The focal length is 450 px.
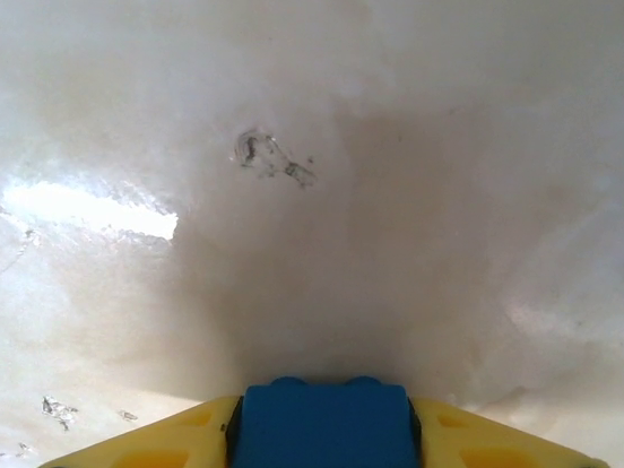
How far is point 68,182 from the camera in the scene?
0.245ft

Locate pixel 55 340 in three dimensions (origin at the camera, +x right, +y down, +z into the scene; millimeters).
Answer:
(-52, 22, 90)

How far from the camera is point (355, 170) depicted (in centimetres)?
7.2

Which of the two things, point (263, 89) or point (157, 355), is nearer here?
point (263, 89)

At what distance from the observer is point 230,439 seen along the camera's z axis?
76mm

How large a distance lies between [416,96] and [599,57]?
0.026m

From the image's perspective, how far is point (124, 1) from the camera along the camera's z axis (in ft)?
0.205

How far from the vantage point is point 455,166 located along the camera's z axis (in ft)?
0.233

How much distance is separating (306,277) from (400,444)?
0.034m

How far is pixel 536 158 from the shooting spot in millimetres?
70

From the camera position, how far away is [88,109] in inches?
2.72

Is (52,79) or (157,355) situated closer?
(52,79)

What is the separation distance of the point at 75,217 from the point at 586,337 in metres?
0.099

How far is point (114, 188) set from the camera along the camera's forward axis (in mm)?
75

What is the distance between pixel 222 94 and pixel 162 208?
0.073ft

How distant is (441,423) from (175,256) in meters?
0.056

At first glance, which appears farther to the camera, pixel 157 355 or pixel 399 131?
pixel 157 355

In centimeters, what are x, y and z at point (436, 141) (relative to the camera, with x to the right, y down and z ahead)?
(2.0, -1.4, 6.9)

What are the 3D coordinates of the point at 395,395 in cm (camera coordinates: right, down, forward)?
(1.6, 3.1, 8.3)

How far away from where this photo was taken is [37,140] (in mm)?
72
